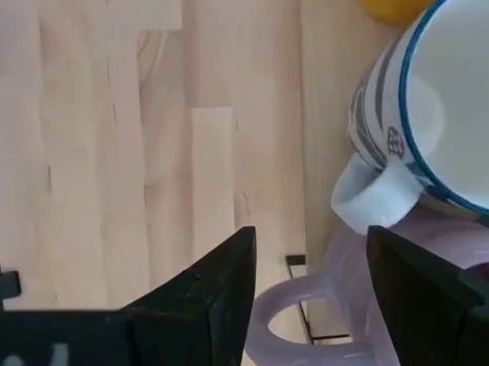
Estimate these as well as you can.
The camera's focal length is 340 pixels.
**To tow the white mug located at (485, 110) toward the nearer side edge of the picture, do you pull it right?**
Yes

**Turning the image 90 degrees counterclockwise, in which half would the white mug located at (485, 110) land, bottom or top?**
Top

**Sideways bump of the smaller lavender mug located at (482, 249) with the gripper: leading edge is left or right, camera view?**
Right

